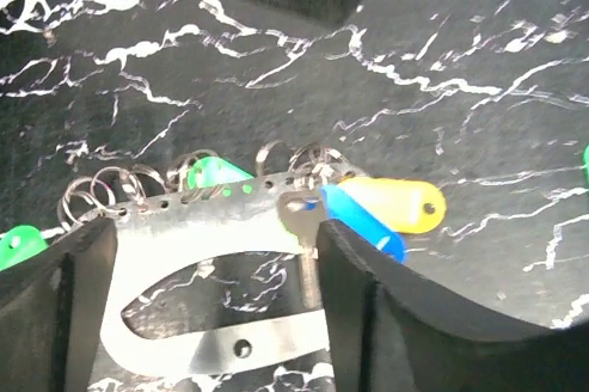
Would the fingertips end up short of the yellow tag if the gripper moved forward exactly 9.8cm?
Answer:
nope
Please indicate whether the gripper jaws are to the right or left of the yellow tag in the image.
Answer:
left
